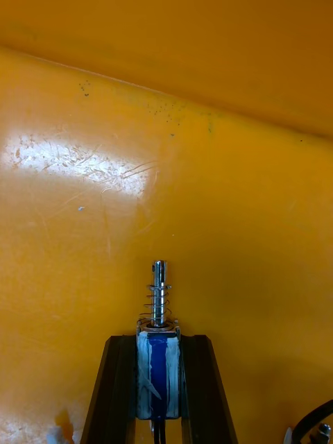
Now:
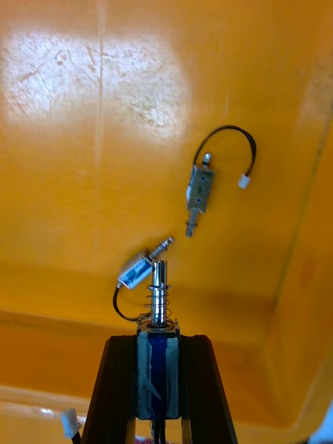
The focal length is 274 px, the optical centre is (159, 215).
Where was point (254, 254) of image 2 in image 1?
out of view
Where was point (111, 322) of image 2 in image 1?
out of view
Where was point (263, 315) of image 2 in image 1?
out of view
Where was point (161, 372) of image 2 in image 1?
moved
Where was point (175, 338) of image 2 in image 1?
moved
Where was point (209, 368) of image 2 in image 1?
on the gripper
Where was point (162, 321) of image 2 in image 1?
moved
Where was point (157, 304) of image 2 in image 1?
moved
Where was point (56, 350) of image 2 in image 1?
out of view
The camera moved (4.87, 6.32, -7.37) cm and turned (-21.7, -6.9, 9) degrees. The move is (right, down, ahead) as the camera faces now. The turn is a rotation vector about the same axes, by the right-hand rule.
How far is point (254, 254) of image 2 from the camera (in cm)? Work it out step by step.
In image 1: out of view, so can't triangulate
Estimated depth ≈ 21.0 cm
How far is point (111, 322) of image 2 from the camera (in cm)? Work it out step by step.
In image 1: out of view, so can't triangulate
Estimated depth ≈ 24.4 cm
